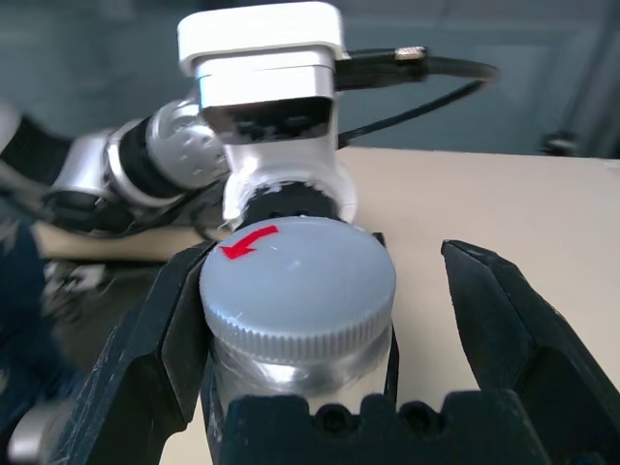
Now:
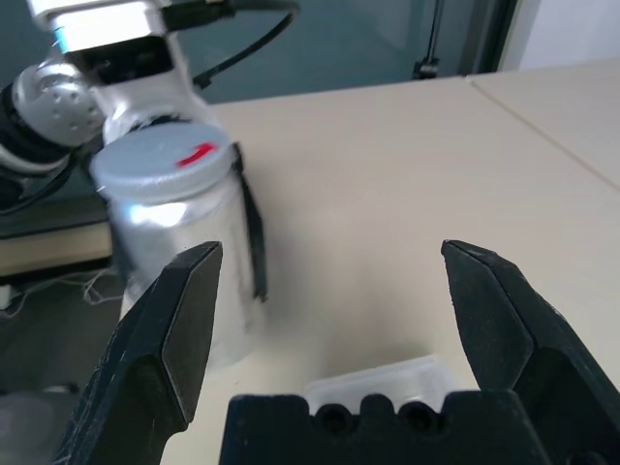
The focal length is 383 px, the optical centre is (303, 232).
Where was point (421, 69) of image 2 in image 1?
[554, 143]
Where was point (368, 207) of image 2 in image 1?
hidden
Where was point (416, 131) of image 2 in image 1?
[538, 213]
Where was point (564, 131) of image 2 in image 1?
out of view
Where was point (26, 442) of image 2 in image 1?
hidden
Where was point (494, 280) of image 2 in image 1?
on the gripper
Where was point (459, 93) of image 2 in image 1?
[596, 178]
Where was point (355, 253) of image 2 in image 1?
[448, 345]
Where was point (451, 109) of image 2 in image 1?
[585, 196]
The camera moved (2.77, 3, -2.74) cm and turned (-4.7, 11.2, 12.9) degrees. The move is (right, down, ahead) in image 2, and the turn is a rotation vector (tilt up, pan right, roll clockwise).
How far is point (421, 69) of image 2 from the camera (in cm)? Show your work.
In image 1: (554, 143)
Lens distortion: small
With the camera's turn undone = (554, 143) rotated by (4.7, -11.2, -12.9) degrees = (437, 77)
Shift in x = 437 - 421 = 16 px
Pixels from centre = 437 - 303 = 134 px
Depth = (focal length * move right - pixels from centre * move ahead) / shift = (383 * 2.77 - 134 * (-2.74)) / 16 = (1060.91 - (-367.16)) / 16 = 1428.07 / 16 = 89.3 cm
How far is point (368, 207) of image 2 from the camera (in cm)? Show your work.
In image 1: hidden, so can't triangulate
Depth ~ 49.6 cm
